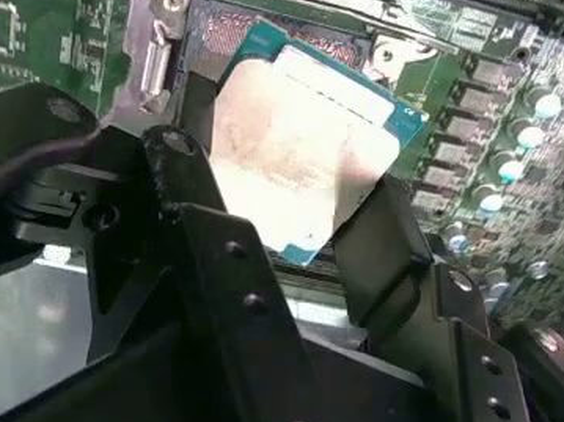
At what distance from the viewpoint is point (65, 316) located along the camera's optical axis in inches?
8.98

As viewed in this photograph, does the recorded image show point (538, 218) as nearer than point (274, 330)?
No

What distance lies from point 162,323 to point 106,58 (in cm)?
14.2

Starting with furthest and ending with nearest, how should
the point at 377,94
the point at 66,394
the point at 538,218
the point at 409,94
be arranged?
the point at 538,218 → the point at 409,94 → the point at 377,94 → the point at 66,394

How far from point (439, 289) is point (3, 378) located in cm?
15.1

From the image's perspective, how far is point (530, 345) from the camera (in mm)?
117

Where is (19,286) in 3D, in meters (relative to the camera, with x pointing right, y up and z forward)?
(-0.100, -0.029, 0.233)

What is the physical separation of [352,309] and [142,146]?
0.202ft

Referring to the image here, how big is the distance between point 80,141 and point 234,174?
0.171 feet

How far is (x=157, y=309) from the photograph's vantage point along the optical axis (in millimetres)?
91

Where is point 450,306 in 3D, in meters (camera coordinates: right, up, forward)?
(0.031, -0.017, 0.116)

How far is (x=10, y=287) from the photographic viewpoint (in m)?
0.231

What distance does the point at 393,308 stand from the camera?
0.424ft

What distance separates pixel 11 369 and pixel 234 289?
0.508 ft

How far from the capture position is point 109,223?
0.368 feet

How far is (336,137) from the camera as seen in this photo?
0.143m

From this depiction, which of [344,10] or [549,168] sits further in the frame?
[549,168]

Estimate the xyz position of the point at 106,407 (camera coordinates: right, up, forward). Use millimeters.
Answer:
(-19, -21, 67)

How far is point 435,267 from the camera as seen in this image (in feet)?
0.419

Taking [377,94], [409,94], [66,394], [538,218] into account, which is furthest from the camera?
[538,218]

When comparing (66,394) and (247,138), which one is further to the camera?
(247,138)

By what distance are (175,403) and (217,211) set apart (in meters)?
0.034

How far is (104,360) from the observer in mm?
74
